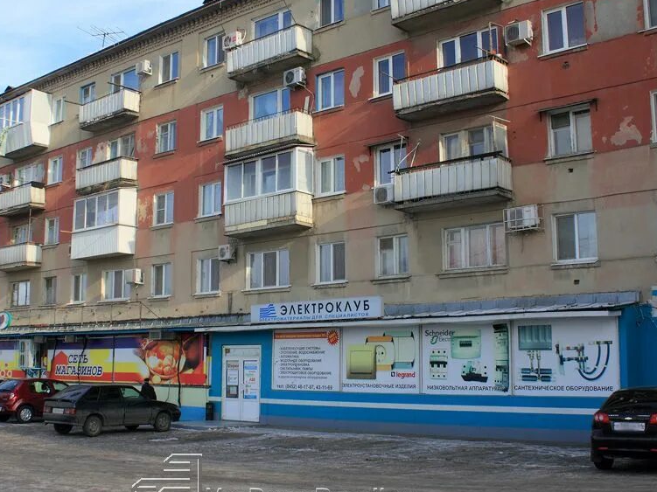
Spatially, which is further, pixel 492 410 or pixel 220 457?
pixel 492 410

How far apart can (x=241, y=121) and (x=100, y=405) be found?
1147 centimetres

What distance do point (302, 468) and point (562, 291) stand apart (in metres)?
9.02

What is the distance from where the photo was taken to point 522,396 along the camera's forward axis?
2067 cm

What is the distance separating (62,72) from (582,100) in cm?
2437

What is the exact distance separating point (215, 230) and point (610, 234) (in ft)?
45.3

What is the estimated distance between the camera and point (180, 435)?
22.1 m

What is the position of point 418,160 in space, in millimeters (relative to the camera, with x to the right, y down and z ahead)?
(2580, -2468, 23447)

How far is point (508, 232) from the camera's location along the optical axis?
21.5 meters

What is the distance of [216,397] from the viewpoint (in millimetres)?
27439

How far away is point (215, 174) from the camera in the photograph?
28.9 meters

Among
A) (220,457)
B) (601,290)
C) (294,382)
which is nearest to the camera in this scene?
(220,457)

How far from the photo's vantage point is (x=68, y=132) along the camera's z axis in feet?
117

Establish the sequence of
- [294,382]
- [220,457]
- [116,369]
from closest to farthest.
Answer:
[220,457]
[294,382]
[116,369]

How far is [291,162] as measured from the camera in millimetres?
25556

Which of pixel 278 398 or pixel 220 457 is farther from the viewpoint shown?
pixel 278 398

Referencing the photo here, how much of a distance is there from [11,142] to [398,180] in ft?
73.9

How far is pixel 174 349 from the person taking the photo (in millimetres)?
28831

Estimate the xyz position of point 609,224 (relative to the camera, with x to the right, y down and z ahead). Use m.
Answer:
(6.87, -0.53, 20.27)

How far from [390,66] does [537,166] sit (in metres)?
5.91

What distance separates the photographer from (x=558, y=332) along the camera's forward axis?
20.3 m

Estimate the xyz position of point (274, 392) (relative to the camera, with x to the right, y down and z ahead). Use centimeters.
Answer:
(-176, 476, 2592)
